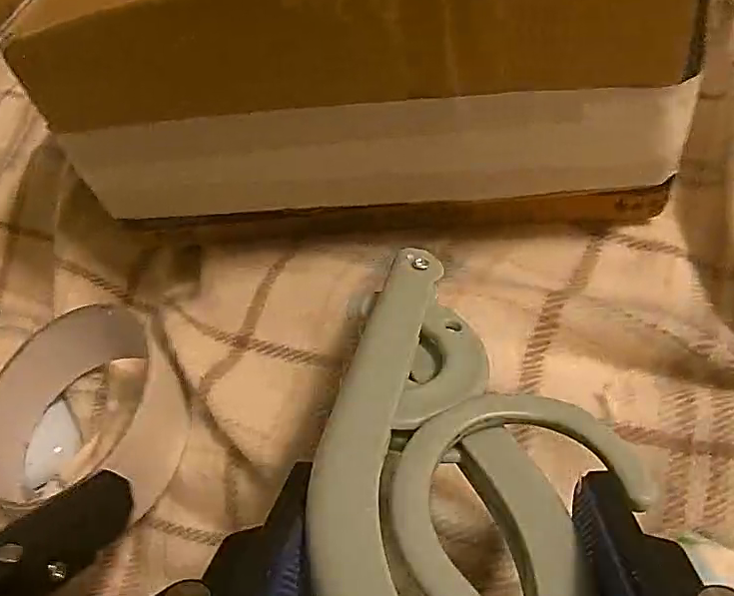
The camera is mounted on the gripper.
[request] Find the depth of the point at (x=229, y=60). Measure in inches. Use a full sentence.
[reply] Along the camera's viewing axis, the point at (x=229, y=60) is 6 inches out.
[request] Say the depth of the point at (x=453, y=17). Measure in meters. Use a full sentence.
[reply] From the lens, the point at (x=453, y=17) is about 0.14 meters away.
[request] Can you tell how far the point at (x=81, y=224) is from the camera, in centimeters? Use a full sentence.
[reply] The distance from the camera to the point at (x=81, y=224) is 25 centimeters.
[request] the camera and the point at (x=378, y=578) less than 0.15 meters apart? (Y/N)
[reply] Y
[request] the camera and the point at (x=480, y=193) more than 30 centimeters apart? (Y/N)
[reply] N
